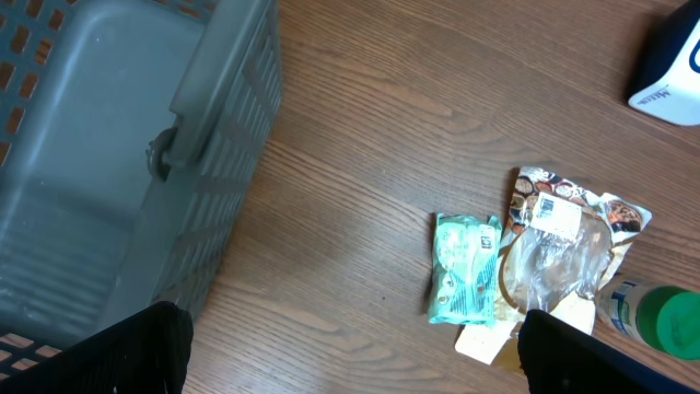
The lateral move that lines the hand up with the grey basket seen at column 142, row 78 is 22.6 cm left.
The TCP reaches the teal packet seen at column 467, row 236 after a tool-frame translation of 12.8 cm right, 13.7 cm down and 26.1 cm forward.
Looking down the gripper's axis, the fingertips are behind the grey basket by 32.9 cm.
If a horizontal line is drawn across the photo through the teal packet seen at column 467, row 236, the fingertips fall below it.
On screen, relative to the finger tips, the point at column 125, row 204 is higher.
